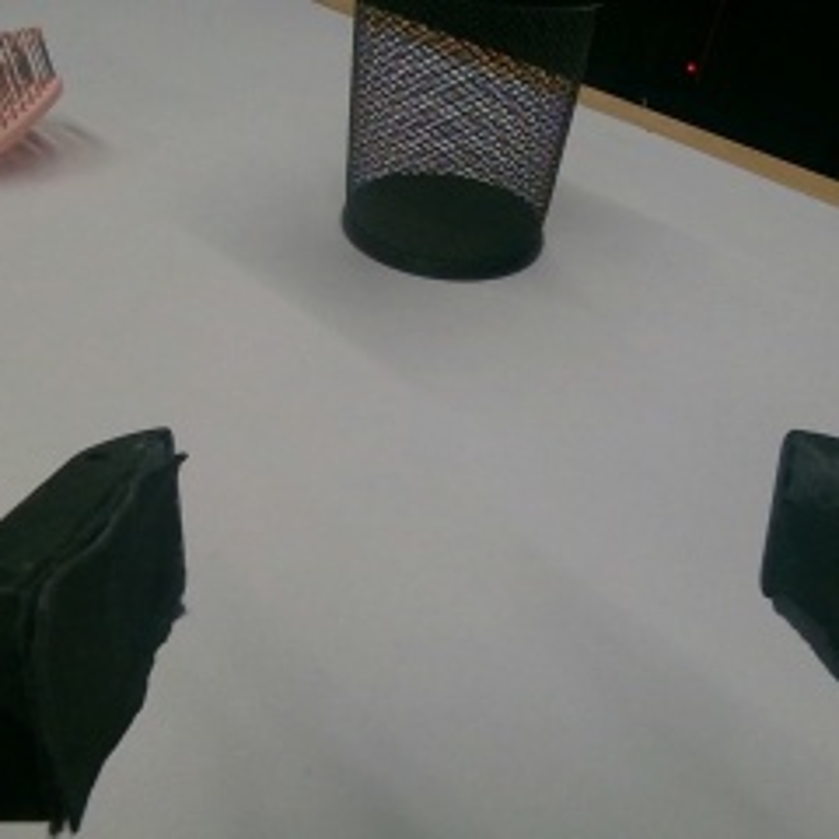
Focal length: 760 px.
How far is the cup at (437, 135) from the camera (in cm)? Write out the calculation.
Physical size: about 7.6 cm
Edge pixels: (351, 131), (564, 142)
Size in the image = sqrt((564 - 351)^2 + (142 - 131)^2) = 213 px
Depth = focal length * physical size / size in the image = 760 * 7.6 / 213 = 27.1 cm
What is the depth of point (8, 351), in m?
0.228
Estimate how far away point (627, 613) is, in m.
0.179
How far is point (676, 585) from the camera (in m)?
0.187
